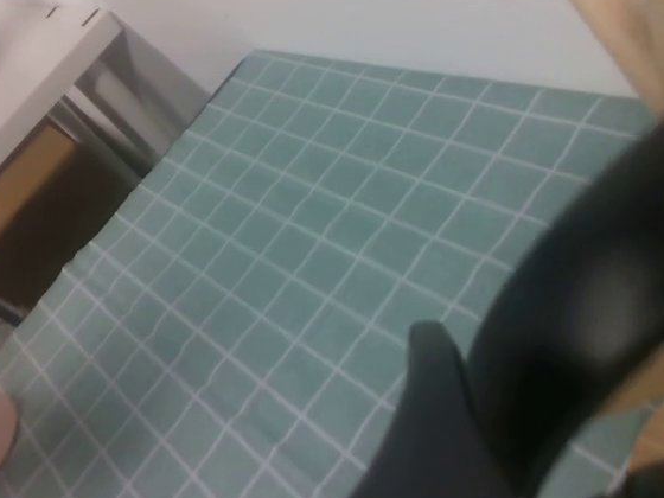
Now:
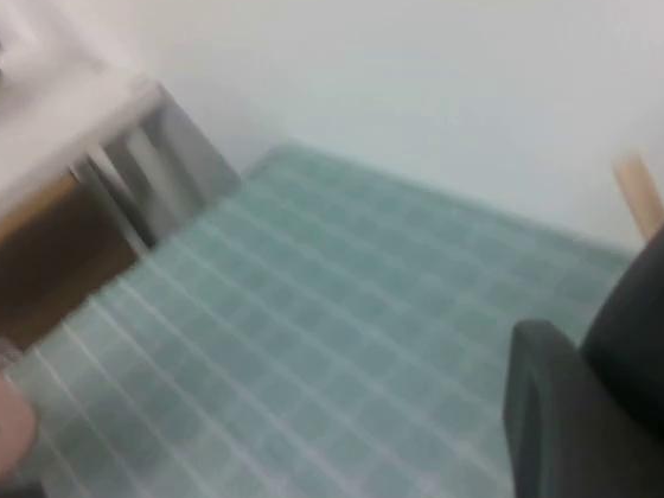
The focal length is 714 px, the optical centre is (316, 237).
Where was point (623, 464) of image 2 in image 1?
on the gripper
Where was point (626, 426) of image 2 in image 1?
on the gripper
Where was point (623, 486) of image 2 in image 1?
on the gripper
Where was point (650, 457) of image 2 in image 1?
on the gripper
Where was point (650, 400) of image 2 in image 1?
on the gripper
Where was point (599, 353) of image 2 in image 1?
on the gripper
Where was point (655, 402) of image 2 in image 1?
on the gripper
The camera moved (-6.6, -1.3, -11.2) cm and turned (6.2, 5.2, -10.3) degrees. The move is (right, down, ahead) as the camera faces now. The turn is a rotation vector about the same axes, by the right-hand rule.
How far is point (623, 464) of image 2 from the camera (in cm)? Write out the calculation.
In image 1: it moves with the camera, so can't triangulate
Depth by eye ≈ 7.0 cm
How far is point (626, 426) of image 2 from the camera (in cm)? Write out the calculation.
In image 1: it moves with the camera, so can't triangulate
Depth by eye ≈ 7.9 cm
